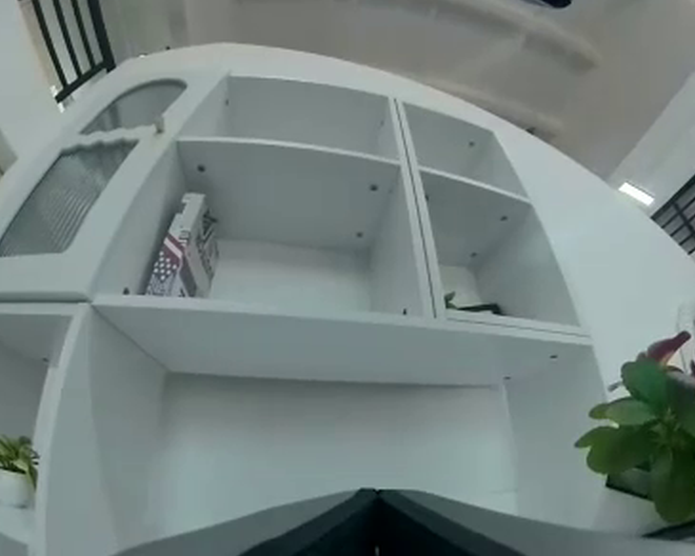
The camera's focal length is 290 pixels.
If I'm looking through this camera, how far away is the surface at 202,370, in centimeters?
Close to 45.6 centimeters.
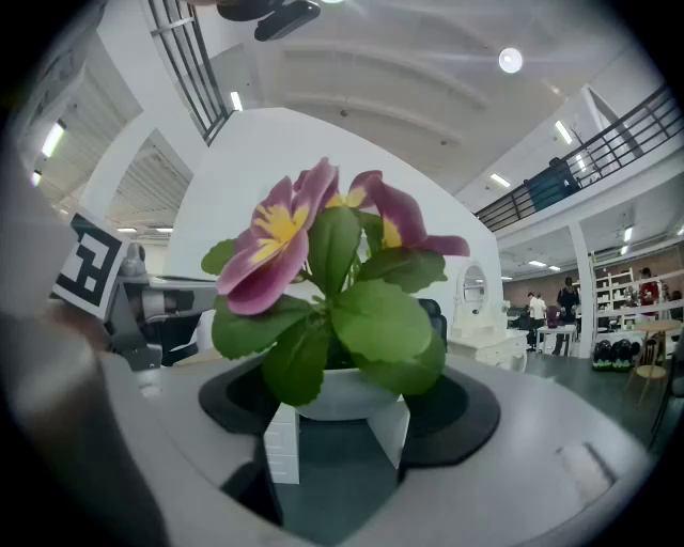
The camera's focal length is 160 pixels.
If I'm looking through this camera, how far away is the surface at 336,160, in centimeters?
Close to 149.0 centimeters.
